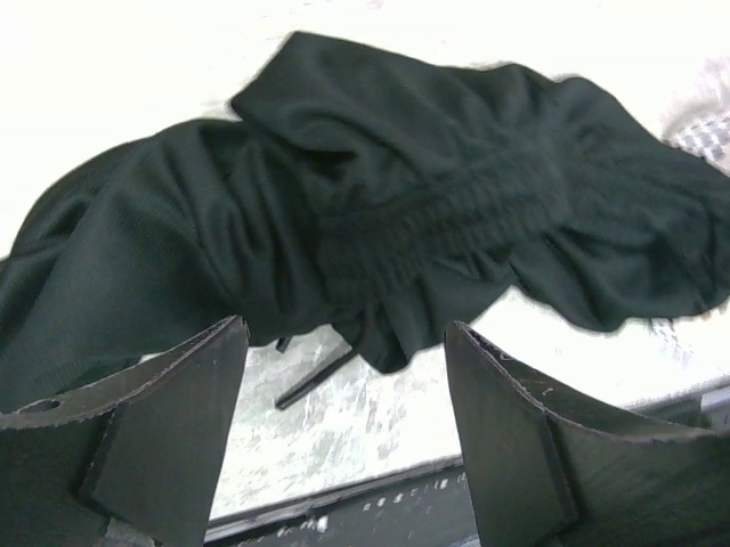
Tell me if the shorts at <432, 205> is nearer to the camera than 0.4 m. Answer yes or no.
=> yes
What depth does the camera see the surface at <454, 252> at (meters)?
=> 0.207
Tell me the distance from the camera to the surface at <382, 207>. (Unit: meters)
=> 0.178
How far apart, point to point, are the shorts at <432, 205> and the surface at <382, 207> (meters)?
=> 0.024
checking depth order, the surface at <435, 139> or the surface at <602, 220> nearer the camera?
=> surface at <435, 139>
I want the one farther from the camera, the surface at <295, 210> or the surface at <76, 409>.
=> surface at <295, 210>
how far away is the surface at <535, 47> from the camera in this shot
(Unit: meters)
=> 0.299
